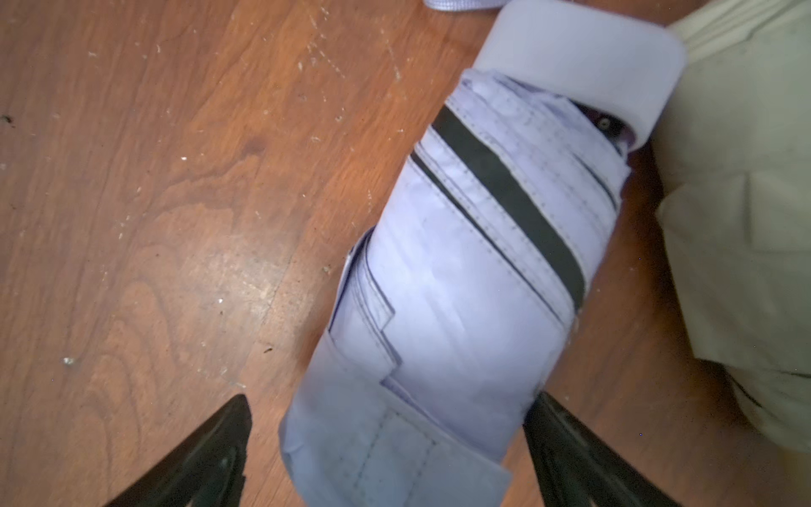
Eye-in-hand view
<question>Work out how far the lilac umbrella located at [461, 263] is from the camera's viewpoint.</question>
<answer>I'd estimate 7 centimetres.</answer>
<question>Homework: given the wrist camera view, must the robot's hand move up or down to point directly at the lilac umbrella?</question>
<answer>Up, toward the lilac umbrella.</answer>
<question>Relative to the hand, does the lilac umbrella fall on the left or right?</question>
<answer>Pretty sure it's right.</answer>
